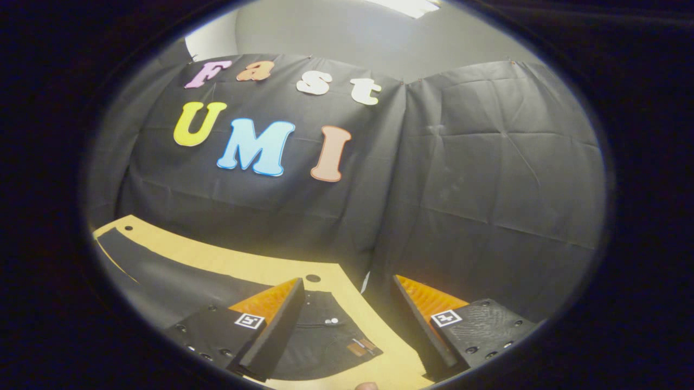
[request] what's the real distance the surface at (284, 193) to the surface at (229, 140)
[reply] Around 0.458 m, point to point.
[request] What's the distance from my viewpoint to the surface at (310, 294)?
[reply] I'd say 0.457 m.
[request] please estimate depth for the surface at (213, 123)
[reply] The surface at (213, 123) sits about 0.680 m away.
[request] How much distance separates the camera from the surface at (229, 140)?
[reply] Estimated at 0.729 m.
